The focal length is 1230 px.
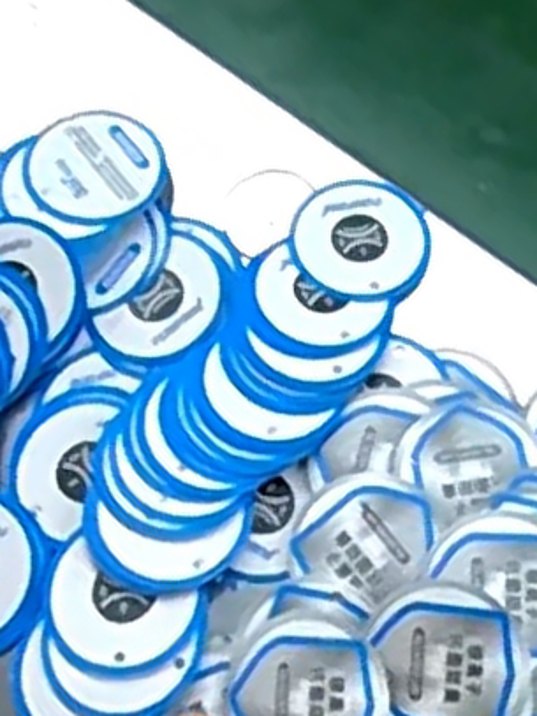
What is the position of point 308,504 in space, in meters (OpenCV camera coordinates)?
(0.013, 0.046, 0.396)

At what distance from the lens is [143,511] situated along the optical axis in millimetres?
392

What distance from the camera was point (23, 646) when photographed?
39.2 centimetres

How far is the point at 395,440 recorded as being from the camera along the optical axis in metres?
0.398

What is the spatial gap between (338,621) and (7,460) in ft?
0.395

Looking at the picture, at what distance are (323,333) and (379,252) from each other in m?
0.038

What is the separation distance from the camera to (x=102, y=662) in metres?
0.380

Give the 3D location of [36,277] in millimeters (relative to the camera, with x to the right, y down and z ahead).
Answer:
(-78, -28, 418)

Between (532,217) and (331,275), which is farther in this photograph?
(532,217)

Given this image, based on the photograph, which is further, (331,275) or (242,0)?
(242,0)

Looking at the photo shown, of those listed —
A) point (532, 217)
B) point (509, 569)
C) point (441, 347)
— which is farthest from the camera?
point (532, 217)

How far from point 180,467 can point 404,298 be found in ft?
0.310

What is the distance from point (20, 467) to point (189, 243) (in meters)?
0.094

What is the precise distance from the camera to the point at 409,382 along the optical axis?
40.7cm

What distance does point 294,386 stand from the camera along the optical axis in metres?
0.405

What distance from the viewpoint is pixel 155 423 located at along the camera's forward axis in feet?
1.308

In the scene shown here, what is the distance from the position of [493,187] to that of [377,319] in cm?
8.8

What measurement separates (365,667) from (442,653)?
2.3cm

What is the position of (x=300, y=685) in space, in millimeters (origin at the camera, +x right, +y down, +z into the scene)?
(10, 95, 372)

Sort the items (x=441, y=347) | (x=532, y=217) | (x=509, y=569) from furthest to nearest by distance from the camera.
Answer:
(x=532, y=217), (x=441, y=347), (x=509, y=569)

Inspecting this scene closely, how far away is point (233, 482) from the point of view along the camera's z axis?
394 mm

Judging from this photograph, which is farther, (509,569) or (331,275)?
(331,275)

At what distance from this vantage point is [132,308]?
0.421 metres
